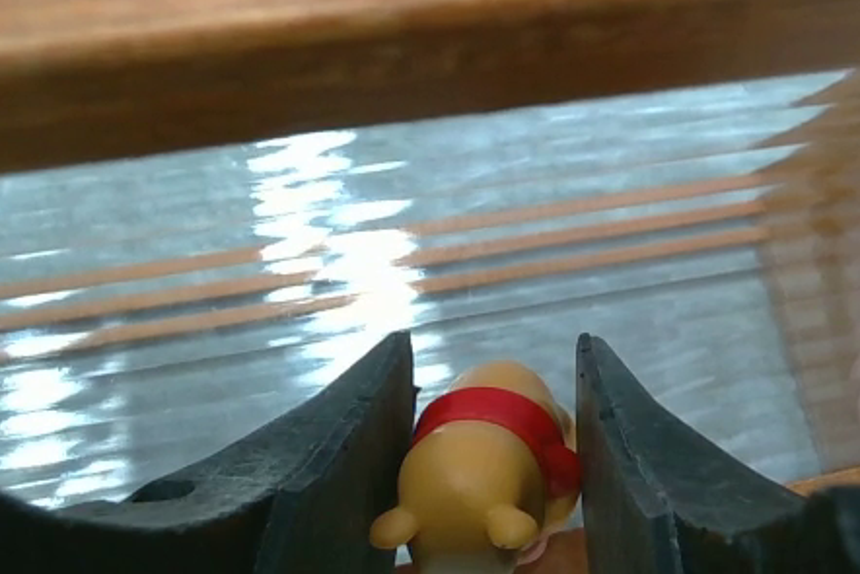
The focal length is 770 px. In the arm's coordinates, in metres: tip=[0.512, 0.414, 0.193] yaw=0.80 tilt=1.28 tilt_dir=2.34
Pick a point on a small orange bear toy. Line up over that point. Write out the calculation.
Small orange bear toy: pixel (491, 467)
Where the gripper would land: (493, 353)
Offset right in the image ≈ -0.002 m
Offset up in the image ≈ -0.025 m
Image right, in the arm's axes = (cos(yaw), sin(yaw)) = (cos(0.80), sin(0.80)) = (0.697, 0.717)
Image up, in the arm's axes = (-sin(yaw), cos(yaw)) = (-0.717, 0.697)
Move = offset right * image right + offset up * image up = -0.002 * (0.697, 0.717) + (-0.025) * (-0.717, 0.697) = (0.017, -0.019) m
New position = tip + move = (0.512, 0.414) + (0.017, -0.019) = (0.529, 0.395) m
Distance to move = sqrt(0.017^2 + (-0.019)^2) = 0.025 m
Lined up before moving (within 0.02 m)? 0.025 >= 0.02, so no
